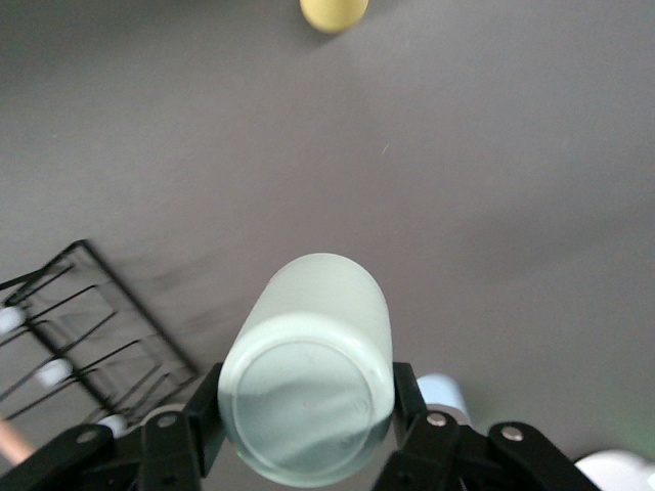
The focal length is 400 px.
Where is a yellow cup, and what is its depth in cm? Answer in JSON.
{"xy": [329, 15], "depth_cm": 40.7}
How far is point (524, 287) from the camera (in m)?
0.505
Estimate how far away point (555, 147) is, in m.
0.470
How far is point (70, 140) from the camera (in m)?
0.463
